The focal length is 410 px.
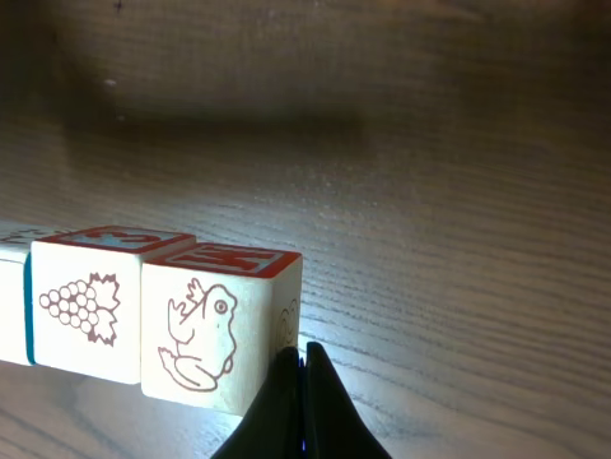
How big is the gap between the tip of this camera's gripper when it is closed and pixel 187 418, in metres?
0.15

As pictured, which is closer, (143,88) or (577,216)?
(577,216)

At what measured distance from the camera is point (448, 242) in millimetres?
182

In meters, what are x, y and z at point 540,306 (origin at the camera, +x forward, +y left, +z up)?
(0.179, -0.100, -0.033)

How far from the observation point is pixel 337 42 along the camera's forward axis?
0.18m

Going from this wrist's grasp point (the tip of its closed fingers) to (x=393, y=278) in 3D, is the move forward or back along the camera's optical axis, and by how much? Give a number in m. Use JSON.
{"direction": "forward", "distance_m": 0.092}

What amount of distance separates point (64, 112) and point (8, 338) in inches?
5.67

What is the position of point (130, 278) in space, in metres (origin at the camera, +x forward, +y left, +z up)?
(0.086, 0.037, -0.010)

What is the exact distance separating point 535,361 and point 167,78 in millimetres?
209

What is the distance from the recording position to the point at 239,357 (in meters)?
0.08

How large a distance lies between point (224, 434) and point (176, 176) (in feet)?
0.44

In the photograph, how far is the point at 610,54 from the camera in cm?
16.3

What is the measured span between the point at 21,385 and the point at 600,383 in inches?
11.58

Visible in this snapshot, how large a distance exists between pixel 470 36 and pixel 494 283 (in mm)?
104

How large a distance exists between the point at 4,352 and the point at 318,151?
0.14 m

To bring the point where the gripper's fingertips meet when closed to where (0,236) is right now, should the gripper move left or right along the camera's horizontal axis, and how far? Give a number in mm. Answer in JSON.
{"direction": "left", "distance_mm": 77}

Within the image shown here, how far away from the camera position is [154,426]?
8.58 inches

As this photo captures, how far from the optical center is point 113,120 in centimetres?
19.7

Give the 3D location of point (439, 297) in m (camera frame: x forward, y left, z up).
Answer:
(0.185, -0.059, -0.030)

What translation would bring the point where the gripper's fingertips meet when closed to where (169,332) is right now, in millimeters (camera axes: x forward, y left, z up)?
(-10, 25, 13)

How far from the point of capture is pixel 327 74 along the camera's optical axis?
0.590 feet

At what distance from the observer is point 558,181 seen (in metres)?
0.17

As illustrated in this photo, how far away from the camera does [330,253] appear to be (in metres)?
0.19
